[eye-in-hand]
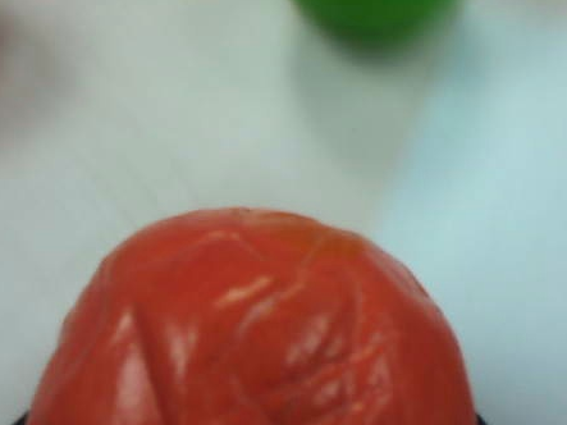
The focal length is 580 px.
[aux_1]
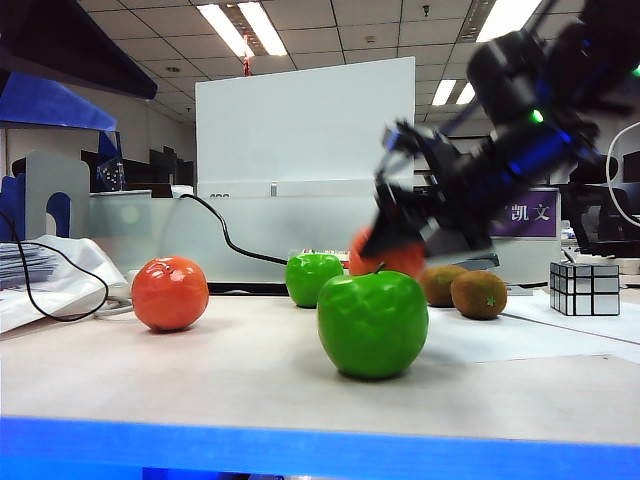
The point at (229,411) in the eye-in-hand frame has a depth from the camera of 7.5 centimetres.
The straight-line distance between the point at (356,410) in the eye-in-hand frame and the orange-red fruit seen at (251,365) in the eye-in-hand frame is 1.5 centimetres.
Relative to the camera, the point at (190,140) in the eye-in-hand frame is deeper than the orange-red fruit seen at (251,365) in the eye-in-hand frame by 15.4 centimetres.
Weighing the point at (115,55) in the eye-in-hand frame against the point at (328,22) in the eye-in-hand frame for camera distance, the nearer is the point at (328,22) in the eye-in-hand frame.
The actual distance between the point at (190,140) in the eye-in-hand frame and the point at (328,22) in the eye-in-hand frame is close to 7.1 centimetres.
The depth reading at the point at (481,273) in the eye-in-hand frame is 18.8 centimetres.
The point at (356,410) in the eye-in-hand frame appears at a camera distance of 7.6 centimetres.
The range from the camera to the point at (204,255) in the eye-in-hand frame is 8.7 centimetres.
